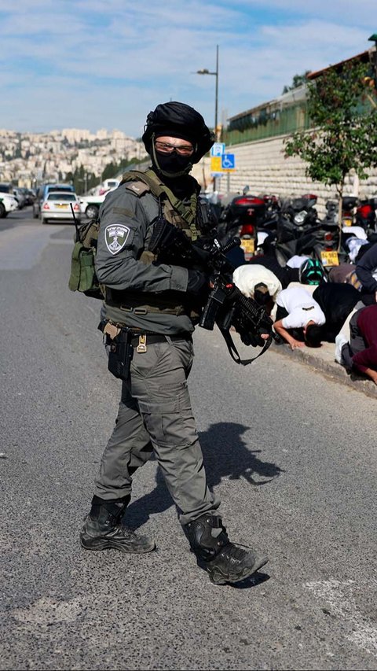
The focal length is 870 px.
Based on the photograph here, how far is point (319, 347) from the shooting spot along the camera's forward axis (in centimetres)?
926

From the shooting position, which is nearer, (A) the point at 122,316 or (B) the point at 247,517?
(A) the point at 122,316

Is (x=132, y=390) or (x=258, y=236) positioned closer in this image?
(x=132, y=390)

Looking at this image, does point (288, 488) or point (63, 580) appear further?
point (288, 488)

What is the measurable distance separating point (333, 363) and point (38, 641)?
5550mm

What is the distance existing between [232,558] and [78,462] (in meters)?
2.04

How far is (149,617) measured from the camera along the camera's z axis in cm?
344

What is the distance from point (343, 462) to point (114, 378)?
2.97 meters

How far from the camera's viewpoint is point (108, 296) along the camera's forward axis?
381 cm

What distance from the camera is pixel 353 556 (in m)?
4.13

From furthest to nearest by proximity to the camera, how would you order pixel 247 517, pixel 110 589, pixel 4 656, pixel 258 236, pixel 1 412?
pixel 258 236 > pixel 1 412 > pixel 247 517 > pixel 110 589 > pixel 4 656

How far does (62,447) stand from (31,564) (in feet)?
6.18

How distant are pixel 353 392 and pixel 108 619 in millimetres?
4667

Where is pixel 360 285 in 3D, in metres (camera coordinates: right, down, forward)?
(1.88, -0.54, 9.45)

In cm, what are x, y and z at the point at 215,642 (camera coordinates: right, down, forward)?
(10, 115, 325)

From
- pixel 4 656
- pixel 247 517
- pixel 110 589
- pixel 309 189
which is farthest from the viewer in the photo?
pixel 309 189

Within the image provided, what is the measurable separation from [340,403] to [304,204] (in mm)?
10878

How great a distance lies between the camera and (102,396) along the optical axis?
24.0ft

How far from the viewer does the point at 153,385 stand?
12.3ft

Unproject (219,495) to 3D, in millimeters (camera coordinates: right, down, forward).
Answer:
(179, 917, 4992)

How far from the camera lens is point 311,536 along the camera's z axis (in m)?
4.36

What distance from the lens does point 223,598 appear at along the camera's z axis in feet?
12.0

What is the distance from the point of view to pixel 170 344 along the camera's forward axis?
3.77m
